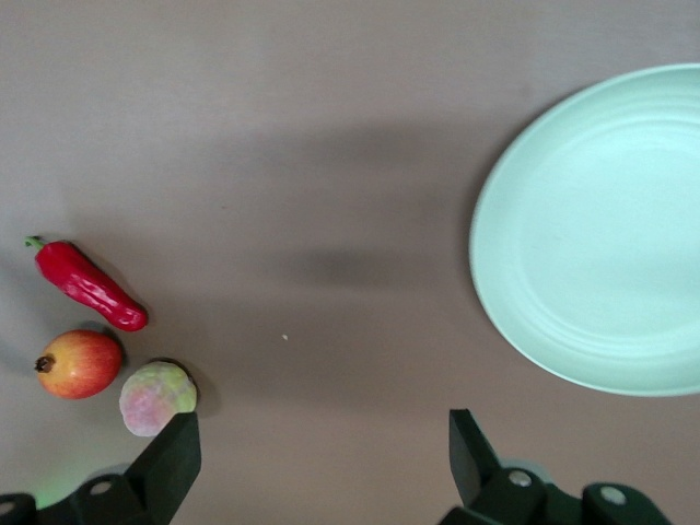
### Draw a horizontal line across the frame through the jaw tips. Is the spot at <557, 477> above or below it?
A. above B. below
B

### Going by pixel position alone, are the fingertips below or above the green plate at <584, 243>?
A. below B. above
A

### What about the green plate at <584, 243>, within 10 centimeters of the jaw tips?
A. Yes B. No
B

